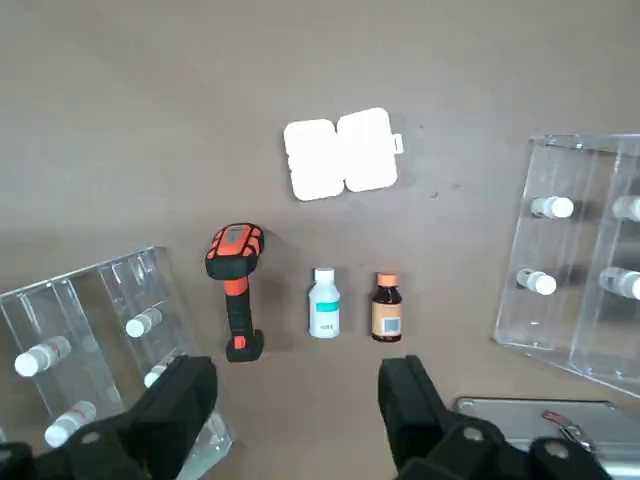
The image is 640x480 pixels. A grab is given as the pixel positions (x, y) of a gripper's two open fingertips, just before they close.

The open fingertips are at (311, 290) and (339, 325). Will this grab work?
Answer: No

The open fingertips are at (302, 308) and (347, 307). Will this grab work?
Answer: Yes

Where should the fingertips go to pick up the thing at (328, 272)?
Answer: [[303, 299], [345, 299]]

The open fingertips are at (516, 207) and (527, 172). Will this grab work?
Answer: No

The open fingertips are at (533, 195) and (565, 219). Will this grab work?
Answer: Yes

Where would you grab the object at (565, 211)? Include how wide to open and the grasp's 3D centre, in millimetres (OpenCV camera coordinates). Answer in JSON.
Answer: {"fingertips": [[547, 223], [552, 189]], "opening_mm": 48, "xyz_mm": [320, -53, 542]}

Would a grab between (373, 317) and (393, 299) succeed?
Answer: No

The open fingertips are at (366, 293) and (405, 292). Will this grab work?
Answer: Yes

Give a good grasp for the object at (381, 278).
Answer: [[364, 303], [406, 304]]

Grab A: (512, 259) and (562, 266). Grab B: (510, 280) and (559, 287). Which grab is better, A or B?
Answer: B

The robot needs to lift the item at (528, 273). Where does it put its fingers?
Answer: [[527, 296], [543, 265]]

